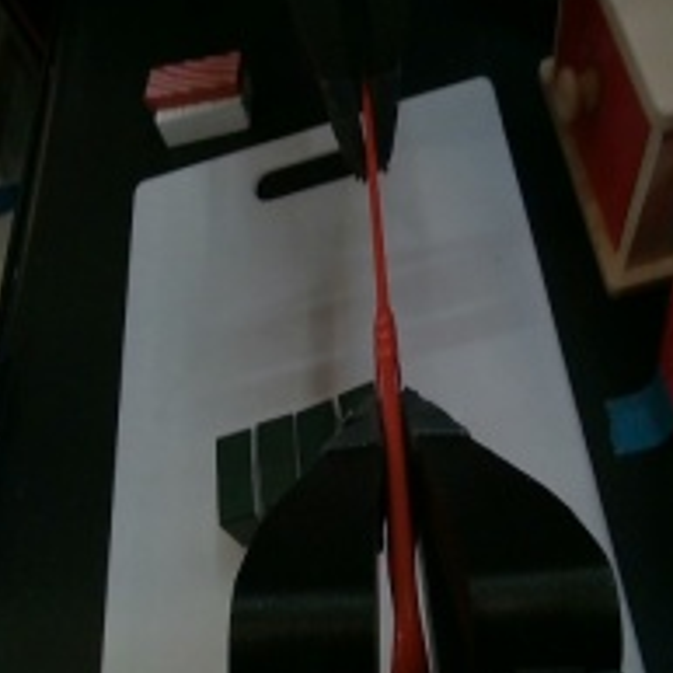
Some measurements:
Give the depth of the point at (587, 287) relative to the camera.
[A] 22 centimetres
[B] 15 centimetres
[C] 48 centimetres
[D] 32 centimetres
D

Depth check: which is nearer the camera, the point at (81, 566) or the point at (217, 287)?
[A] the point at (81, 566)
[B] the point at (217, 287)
A

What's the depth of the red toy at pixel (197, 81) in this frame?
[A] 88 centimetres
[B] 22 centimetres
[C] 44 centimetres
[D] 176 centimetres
C

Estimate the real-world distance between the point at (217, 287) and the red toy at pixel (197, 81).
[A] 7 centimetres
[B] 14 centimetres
B

